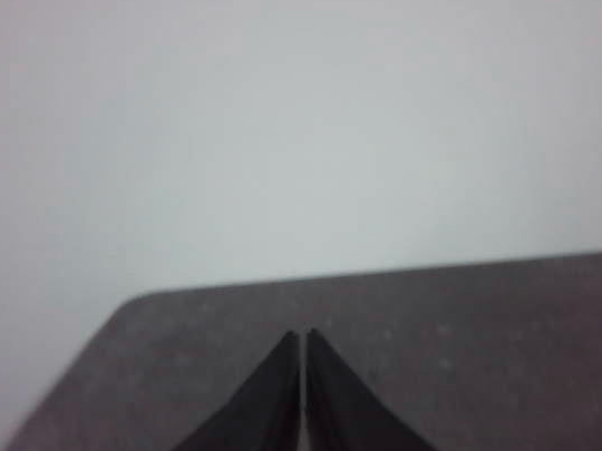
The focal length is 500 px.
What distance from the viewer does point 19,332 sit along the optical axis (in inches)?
30.35

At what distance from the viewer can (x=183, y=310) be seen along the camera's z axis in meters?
0.704

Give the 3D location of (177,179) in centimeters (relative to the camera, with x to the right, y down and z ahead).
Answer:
(-17.3, -6.4, 71.3)

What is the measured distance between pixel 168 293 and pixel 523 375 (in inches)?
19.61

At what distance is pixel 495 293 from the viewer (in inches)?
26.03

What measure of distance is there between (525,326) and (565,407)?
14.5 cm

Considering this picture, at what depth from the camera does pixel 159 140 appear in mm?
697

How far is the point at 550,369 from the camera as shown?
1.622 ft

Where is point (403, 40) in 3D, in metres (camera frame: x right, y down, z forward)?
(0.134, -0.244, 0.667)

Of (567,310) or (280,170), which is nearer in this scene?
(567,310)

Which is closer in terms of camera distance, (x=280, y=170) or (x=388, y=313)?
(x=388, y=313)

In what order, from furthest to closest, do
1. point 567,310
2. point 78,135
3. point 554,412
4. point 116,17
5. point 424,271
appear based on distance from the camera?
point 424,271
point 78,135
point 116,17
point 567,310
point 554,412

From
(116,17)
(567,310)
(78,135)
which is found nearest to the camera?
(567,310)

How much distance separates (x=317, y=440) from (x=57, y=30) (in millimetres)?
698

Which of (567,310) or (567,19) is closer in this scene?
(567,310)

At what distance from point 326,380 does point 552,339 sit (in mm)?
534

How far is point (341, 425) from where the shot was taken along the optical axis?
0.260ft

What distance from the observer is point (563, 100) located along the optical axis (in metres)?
0.695

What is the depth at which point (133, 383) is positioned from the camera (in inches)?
21.24

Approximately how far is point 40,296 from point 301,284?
0.387m

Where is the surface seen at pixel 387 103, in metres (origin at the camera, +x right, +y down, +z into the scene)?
(0.118, -0.167, 0.689)

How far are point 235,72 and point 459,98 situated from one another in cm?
30.5

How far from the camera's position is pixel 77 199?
0.718m
